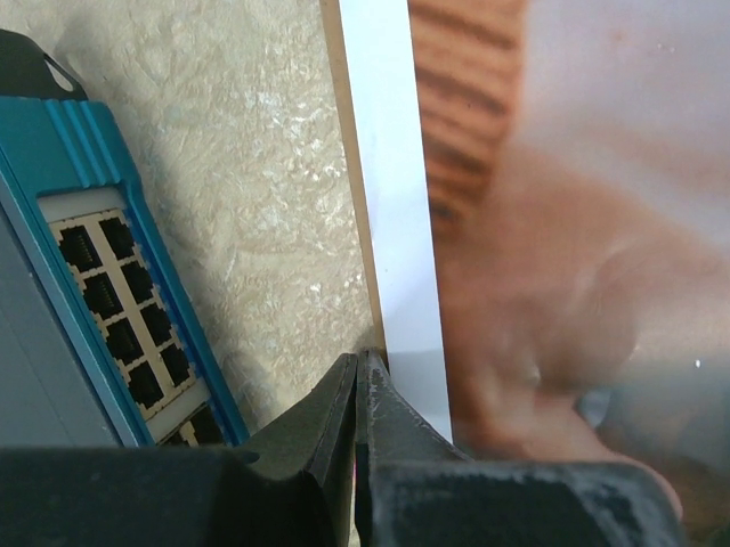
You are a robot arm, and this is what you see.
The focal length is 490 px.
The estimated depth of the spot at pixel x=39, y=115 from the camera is 13 cm.
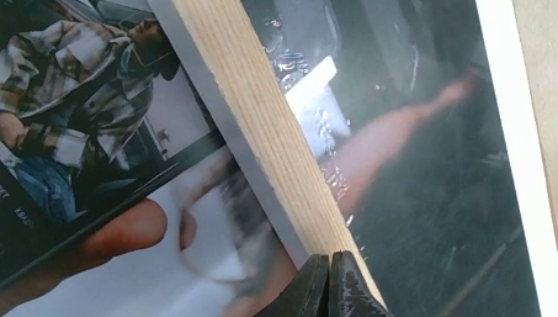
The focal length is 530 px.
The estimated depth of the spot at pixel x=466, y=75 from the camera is 19 cm.
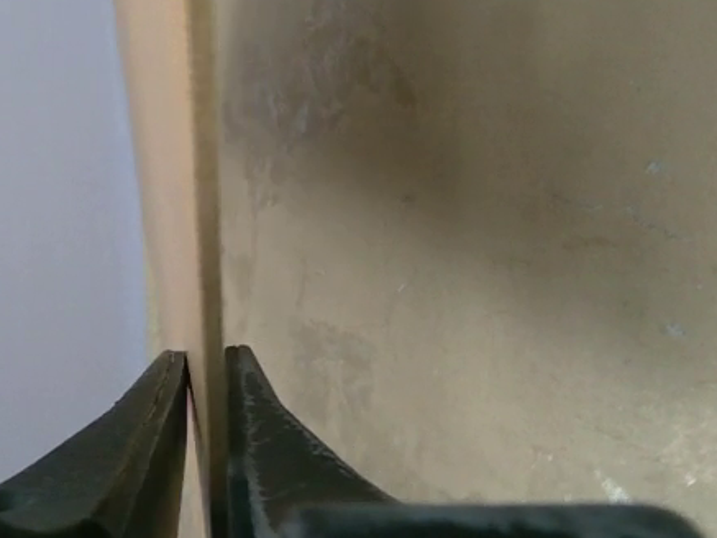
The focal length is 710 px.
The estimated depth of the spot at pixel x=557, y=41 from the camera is 35 cm.
